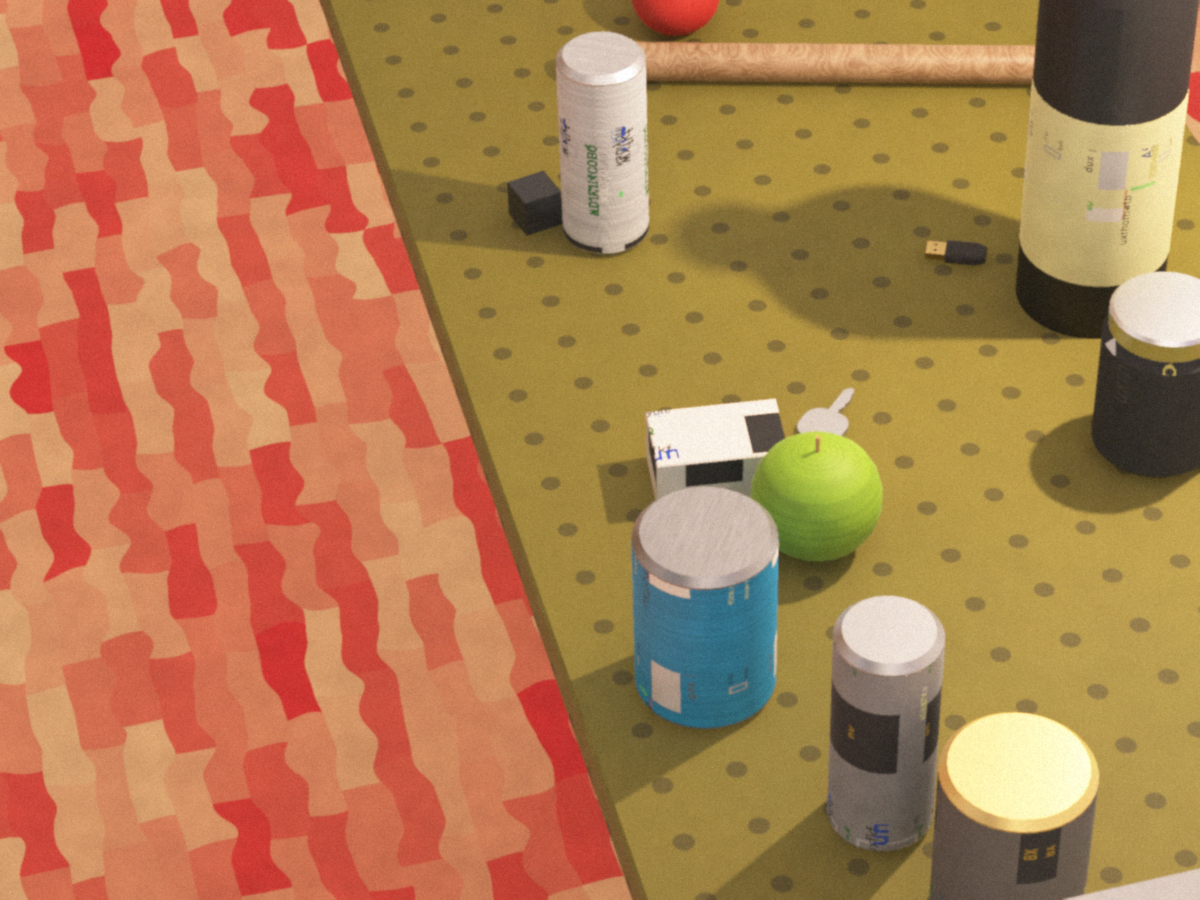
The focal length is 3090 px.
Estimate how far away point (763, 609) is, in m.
1.558
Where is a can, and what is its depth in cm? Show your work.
Pixel: (1013, 811)
Opposite edges: (936, 803), (1094, 814)
Apparent size = √((1094 - 936)² + (814 - 803)²) = 158 px
True size ≈ 7.2 cm
Distance = focal length · true size / apparent size = 3090 · 7.2 / 158 = 140.8 cm
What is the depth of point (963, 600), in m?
1.668
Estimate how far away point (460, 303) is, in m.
1.866
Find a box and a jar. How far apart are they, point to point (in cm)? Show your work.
Box: at (710, 445), depth ≈ 171.4 cm
Jar: at (1150, 377), depth ≈ 168.1 cm
Offset across the image ≈ 24.1 cm
Depth offset = 171.4 - 168.1 = 3.3 cm
Total distance = √(offset across the image² + depth offset²) = √(24.1² + 3.3²) = 24.3 cm
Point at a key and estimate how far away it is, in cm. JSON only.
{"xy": [828, 417], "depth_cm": 177.5}
